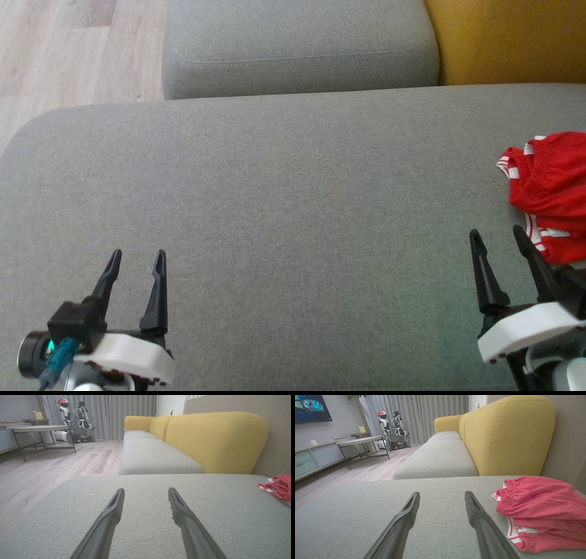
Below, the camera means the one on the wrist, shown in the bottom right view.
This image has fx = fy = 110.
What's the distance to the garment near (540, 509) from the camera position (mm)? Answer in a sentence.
Measured from the camera, the garment near (540, 509) is 207 mm away.
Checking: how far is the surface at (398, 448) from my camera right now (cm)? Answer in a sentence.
The distance between the lens and the surface at (398, 448) is 321.2 cm.
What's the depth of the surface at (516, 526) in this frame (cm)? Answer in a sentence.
The distance from the camera to the surface at (516, 526) is 23.1 cm.
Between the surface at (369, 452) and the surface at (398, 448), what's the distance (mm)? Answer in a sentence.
The distance separating the surface at (369, 452) and the surface at (398, 448) is roughly 766 mm.
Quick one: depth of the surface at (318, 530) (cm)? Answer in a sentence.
In this image, the depth of the surface at (318, 530) is roughly 29.6 cm.
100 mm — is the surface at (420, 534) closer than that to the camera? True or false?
false
